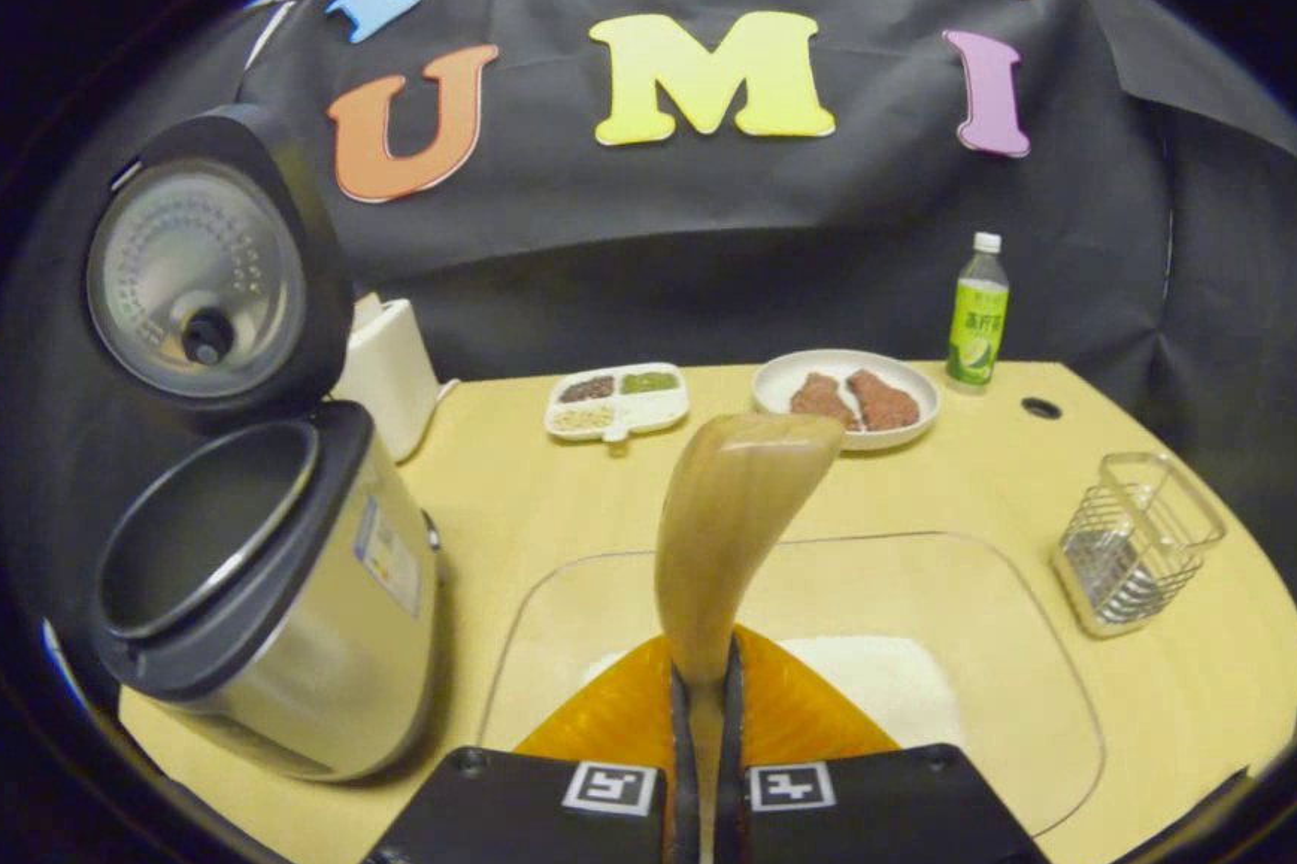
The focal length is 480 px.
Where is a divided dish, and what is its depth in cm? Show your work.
Location: (618, 402)
Edge pixels: (543, 415), (688, 395)
Apparent size = sqrt((688 - 543)^2 + (415 - 395)^2) = 146 px
Actual size ≈ 16.9 cm
Depth = focal length * actual size / apparent size = 480 * 16.9 / 146 = 55.6 cm
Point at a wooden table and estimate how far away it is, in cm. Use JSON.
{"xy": [518, 496], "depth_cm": 41.8}
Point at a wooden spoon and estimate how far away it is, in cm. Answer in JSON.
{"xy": [735, 527], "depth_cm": 8.8}
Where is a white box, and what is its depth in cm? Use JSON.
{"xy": [387, 369], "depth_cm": 41.7}
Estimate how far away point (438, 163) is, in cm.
52.1
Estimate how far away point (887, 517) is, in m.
0.364
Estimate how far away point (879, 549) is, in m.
0.333
